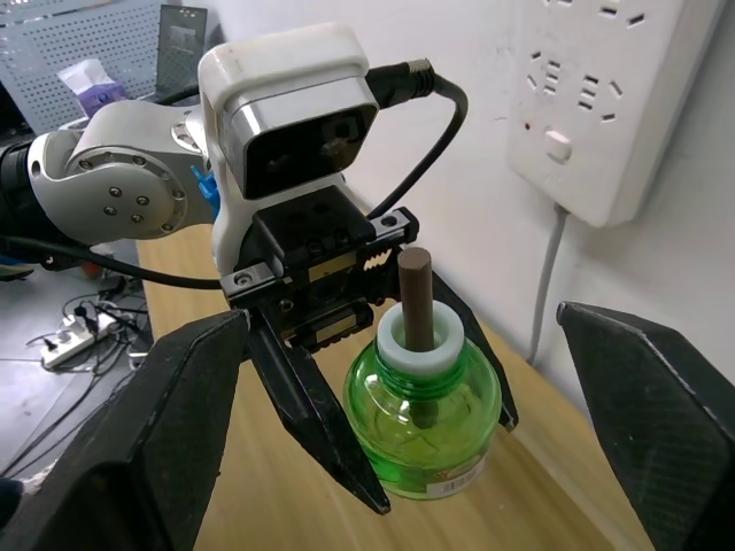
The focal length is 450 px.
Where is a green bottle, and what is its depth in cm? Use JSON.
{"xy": [423, 432], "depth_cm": 13.9}
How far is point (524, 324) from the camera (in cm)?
39.8
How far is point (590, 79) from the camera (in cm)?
20.9
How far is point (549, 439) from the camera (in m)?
0.338
